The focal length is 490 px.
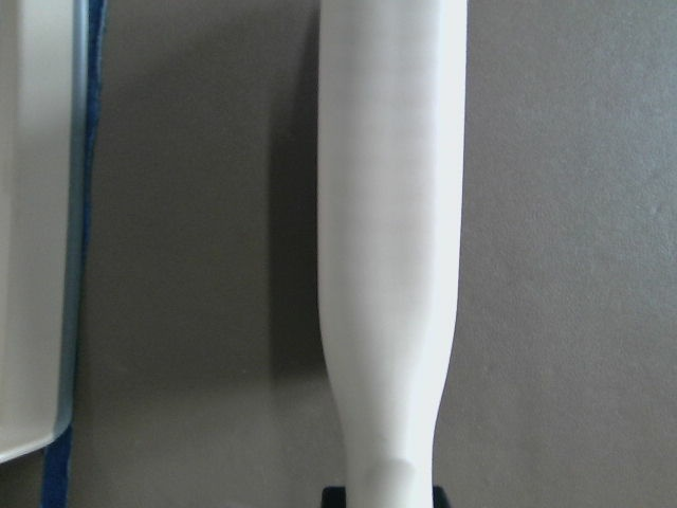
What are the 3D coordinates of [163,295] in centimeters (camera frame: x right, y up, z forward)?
(-6.9, -1.7, 19.0)

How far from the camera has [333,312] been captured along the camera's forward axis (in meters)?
0.12

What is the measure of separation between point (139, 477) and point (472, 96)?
19.8 centimetres

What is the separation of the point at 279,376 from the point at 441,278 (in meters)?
0.09

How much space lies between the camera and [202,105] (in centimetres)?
19.2

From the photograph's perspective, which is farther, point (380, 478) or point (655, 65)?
point (655, 65)

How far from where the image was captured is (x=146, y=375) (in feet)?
0.62

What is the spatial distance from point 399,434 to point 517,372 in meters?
0.09

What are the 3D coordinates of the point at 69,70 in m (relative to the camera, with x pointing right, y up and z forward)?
(-0.105, 0.071, 0.190)

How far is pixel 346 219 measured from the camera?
4.89 inches

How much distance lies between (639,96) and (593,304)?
8.5 centimetres

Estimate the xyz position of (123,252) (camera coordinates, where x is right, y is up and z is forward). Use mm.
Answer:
(-84, 0, 190)

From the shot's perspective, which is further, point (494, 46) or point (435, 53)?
point (494, 46)

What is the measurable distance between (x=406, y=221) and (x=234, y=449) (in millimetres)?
122

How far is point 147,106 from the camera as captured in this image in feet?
0.63

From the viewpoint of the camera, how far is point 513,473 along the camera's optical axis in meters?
0.19

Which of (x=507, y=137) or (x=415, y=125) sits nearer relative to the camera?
(x=415, y=125)

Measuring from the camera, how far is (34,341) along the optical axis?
0.617 feet

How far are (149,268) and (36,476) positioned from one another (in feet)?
0.30

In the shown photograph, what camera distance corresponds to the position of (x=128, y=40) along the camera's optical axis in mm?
192

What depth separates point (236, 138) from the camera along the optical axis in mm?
192
